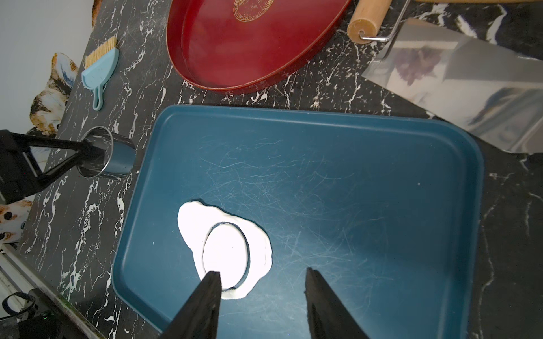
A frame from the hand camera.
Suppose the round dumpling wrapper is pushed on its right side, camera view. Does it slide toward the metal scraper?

no

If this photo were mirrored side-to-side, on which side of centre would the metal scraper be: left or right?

left

